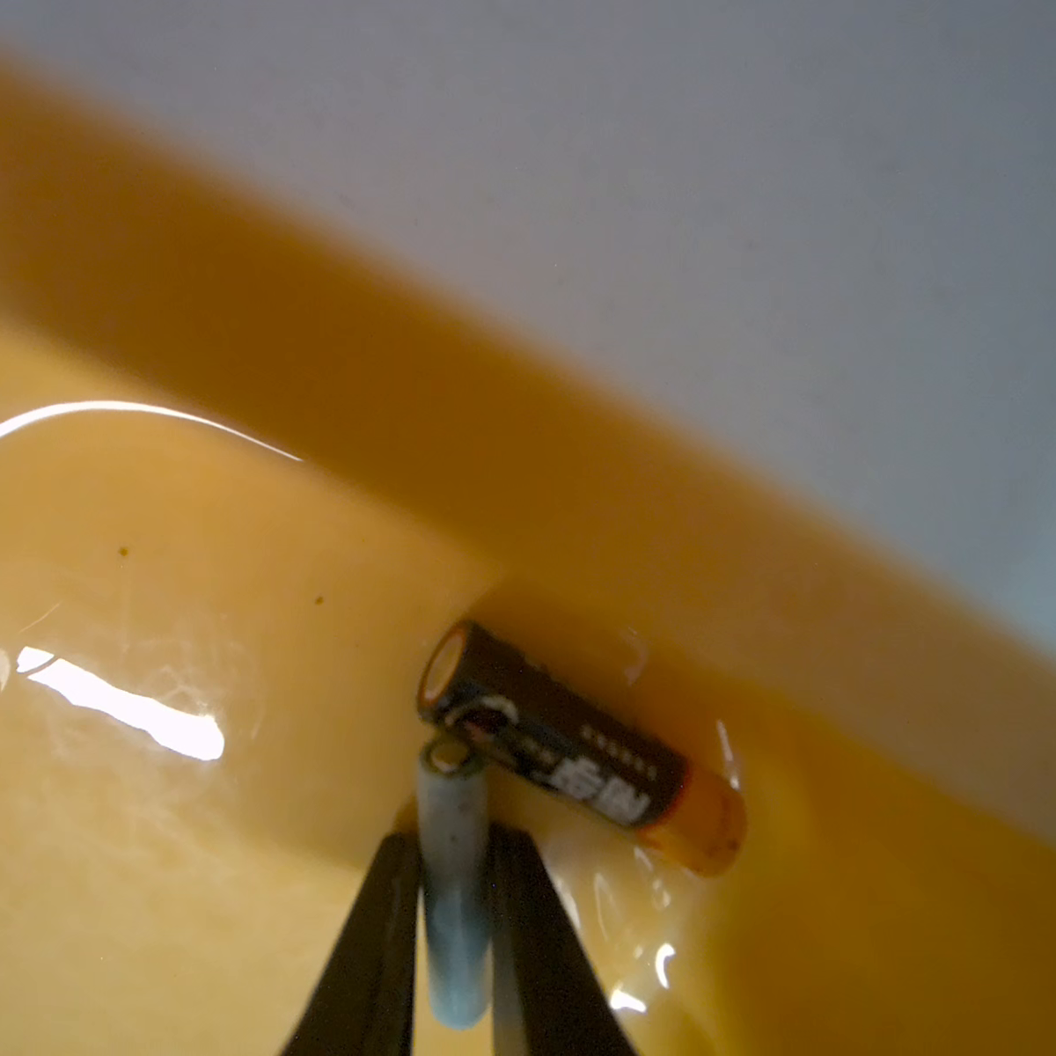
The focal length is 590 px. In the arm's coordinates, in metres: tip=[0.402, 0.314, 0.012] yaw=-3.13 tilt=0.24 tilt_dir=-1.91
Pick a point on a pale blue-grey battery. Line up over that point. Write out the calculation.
Pale blue-grey battery: at (456, 877)
Spot straight below the gripper: (447, 862)
Error right in the image: about 0.000 m
Error up in the image: about 0.006 m, after correcting for the viewing angle (in raw pixels, the point is below the landing spot)
Image right, in the arm's axes = (cos(yaw), sin(yaw)) = (cos(-3.13), sin(-3.13)) = (-1.000, -0.012)
Image up, in the arm's axes = (-sin(yaw), cos(yaw)) = (0.012, -1.000)
Move = error right * image right + error up * image up = 0.000 * (-1.000, -0.012) + 0.006 * (0.012, -1.000) = (0.000, -0.006) m
New position = tip + move = (0.402, 0.314) + (0.000, -0.006) = (0.402, 0.308) m
Distance to move = sqrt(0.000^2 + (-0.006)^2) = 0.006 m
Lined up to begin with (within 0.02 m)? 0.006 < 0.02, so yes
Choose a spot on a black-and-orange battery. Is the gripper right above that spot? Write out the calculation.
Black-and-orange battery: at (582, 751)
Spot straight below the gripper: (447, 862)
Error right in the image: about 0.016 m
Error up in the image: about 0.027 m
Image right, in the arm's axes = (cos(yaw), sin(yaw)) = (cos(-3.13), sin(-3.13)) = (-1.000, -0.012)
Image up, in the arm's axes = (-sin(yaw), cos(yaw)) = (0.012, -1.000)
Move = error right * image right + error up * image up = 0.016 * (-1.000, -0.012) + 0.027 * (0.012, -1.000) = (-0.016, -0.027) m
New position = tip + move = (0.402, 0.314) + (-0.016, -0.027) = (0.386, 0.287) m
Distance to move = sqrt((-0.016)^2 + (-0.027)^2) = 0.031 m
Lined up (within 0.02 m)? 0.031 >= 0.02, so no
